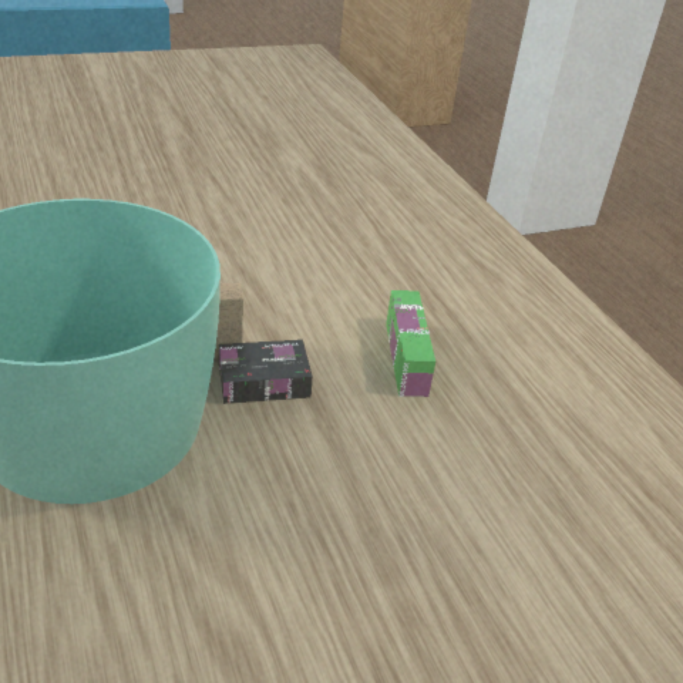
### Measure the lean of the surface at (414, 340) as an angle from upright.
90°.

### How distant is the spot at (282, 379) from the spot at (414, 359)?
12 centimeters.

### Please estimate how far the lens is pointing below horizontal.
38°.

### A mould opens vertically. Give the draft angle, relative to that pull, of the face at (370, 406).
90°.

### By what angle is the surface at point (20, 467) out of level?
80°.

